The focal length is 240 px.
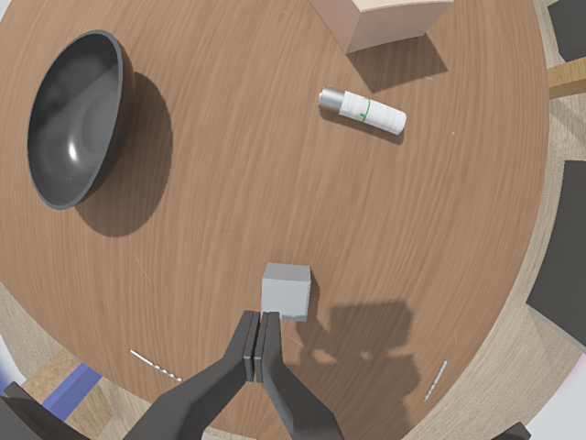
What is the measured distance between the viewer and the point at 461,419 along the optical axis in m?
1.060

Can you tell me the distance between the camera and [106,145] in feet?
0.308

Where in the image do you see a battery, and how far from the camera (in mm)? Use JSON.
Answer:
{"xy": [362, 109], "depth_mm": 116}

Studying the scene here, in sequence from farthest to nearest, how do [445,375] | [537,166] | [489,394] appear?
[489,394] > [445,375] > [537,166]

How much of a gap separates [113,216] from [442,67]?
26.8cm

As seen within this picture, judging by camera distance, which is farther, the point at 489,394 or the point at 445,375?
the point at 489,394

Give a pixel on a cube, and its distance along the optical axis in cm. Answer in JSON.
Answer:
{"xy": [286, 291], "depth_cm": 12.4}

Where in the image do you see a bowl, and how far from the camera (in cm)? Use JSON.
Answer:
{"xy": [81, 119], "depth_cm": 12.9}

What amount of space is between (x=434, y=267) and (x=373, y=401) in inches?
5.81

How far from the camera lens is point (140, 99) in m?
0.130

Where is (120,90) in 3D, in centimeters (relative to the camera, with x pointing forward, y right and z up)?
(8.8, -9.1, 6.8)

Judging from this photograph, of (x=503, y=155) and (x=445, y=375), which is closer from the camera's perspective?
(x=503, y=155)

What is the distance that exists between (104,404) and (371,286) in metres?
2.509

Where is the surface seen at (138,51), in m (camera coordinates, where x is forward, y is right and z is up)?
(0.122, -0.120, 0.130)

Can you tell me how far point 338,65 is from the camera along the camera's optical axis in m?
0.123

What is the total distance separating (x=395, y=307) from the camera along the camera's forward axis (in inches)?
6.00

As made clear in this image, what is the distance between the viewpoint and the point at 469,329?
156 millimetres

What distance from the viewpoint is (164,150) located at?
0.137m

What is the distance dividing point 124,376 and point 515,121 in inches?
18.56

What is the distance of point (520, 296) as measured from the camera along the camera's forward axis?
2.743 ft
